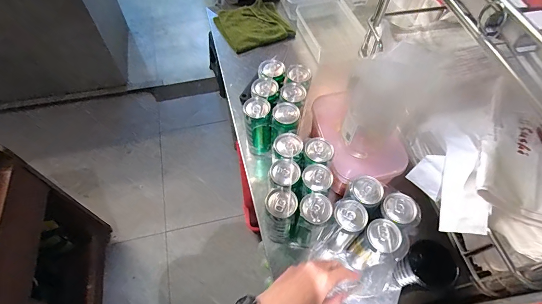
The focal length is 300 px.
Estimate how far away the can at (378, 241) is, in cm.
53.2
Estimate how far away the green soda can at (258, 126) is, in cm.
66.6
